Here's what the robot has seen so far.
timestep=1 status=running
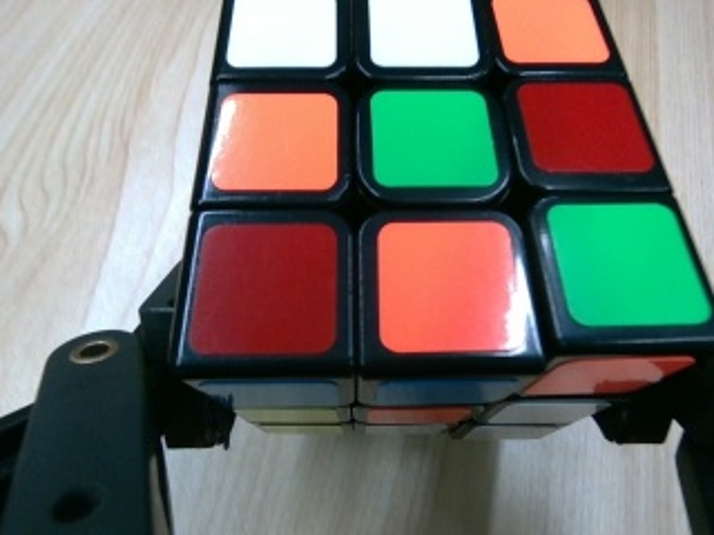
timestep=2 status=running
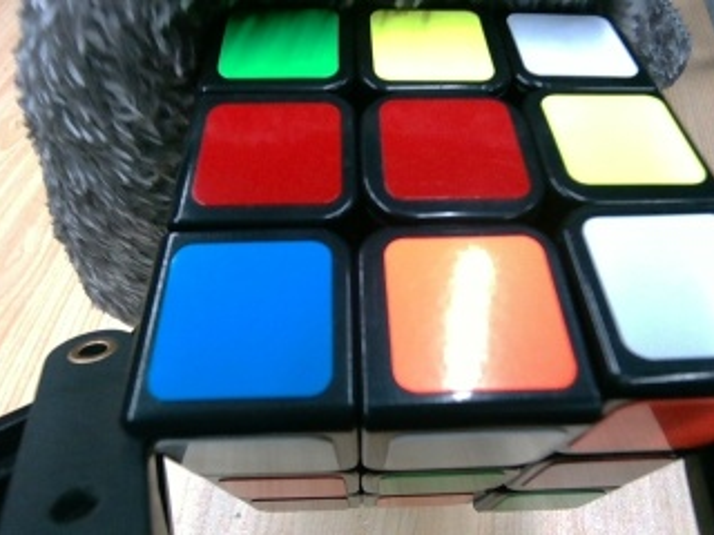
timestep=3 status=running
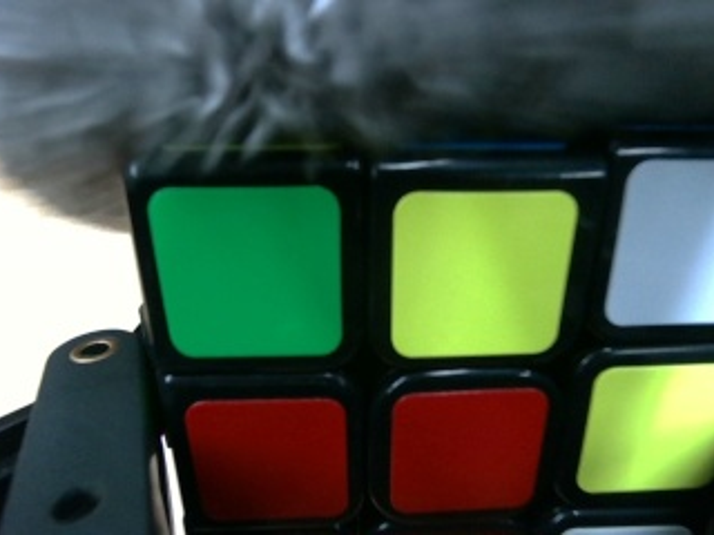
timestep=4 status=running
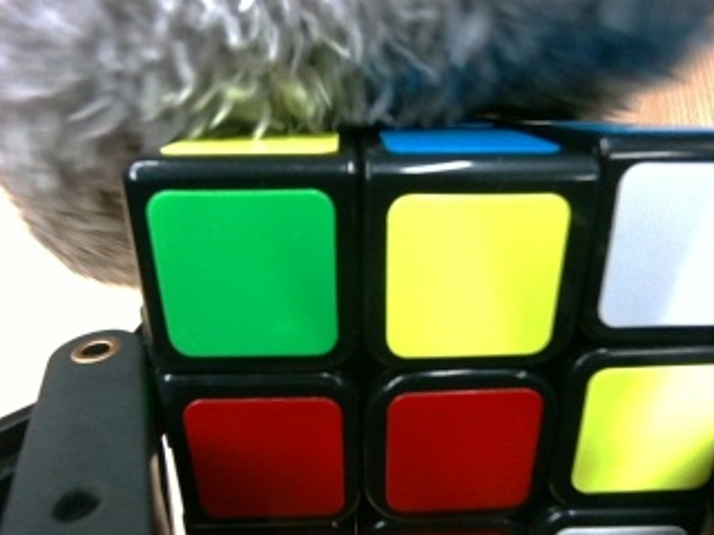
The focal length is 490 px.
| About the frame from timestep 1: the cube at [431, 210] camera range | 0.063 m |
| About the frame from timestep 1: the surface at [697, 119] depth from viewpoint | 0.164 m |
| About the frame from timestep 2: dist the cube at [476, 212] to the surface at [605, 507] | 0.141 m |
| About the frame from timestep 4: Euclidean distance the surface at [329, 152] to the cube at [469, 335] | 0.029 m |
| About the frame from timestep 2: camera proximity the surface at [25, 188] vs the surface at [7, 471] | the surface at [7, 471] |
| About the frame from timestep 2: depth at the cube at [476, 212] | 0.060 m |
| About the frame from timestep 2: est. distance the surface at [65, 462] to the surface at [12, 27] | 0.472 m |
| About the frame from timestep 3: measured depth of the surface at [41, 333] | 0.201 m |
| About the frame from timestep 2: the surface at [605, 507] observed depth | 0.152 m |
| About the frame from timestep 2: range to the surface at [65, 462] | 0.057 m |
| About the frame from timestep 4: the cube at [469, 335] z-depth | 0.063 m |
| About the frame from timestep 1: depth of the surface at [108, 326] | 0.135 m |
